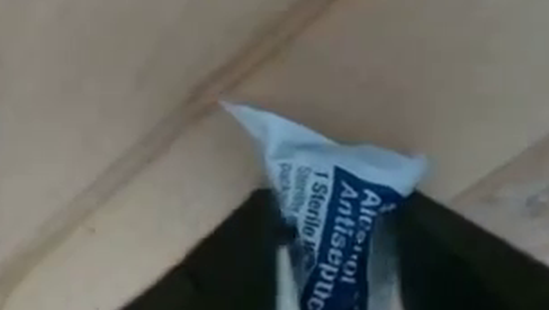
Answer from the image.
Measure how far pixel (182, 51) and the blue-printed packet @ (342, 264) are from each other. Best guess: 4.2 cm.
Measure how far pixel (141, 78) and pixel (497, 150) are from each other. Best guess: 6.1 cm.
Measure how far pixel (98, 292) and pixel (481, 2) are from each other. Best guess: 8.9 cm.
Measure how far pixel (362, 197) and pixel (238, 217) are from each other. Best guess: 2.0 cm.
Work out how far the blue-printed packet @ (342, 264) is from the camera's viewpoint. 9.4 cm or so.
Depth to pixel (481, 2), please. About 8.6 cm from the camera.
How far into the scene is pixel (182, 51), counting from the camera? I'd estimate 9.1 cm.
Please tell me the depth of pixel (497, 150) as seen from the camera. It's about 9.8 cm away.
